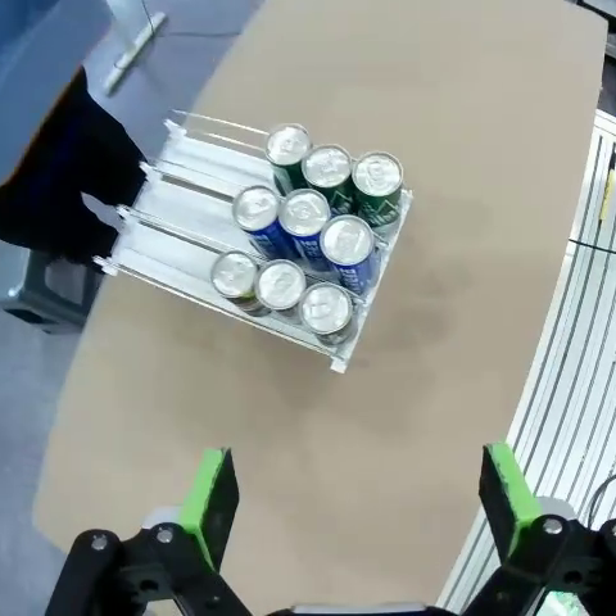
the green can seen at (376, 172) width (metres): 0.045
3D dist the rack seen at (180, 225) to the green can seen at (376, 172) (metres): 0.308
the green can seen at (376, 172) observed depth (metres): 0.456
